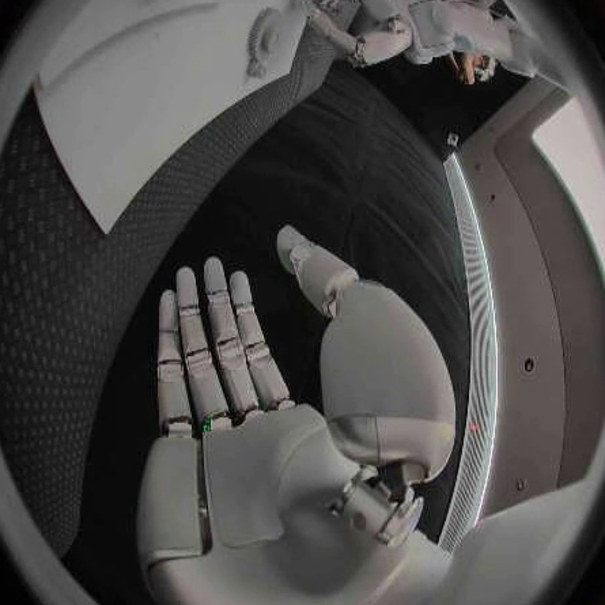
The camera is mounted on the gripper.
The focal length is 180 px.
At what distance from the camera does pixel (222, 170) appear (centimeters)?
It's roughly 26.2 cm from the lens.
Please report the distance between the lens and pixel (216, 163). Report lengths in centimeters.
It's about 23.2 cm away.
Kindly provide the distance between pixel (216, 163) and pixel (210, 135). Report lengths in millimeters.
About 59 mm.
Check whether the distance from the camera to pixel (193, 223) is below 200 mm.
no
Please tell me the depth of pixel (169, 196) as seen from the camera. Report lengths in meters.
Roughly 0.166 m.
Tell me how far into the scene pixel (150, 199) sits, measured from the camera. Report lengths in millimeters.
The camera is 135 mm from pixel (150, 199).
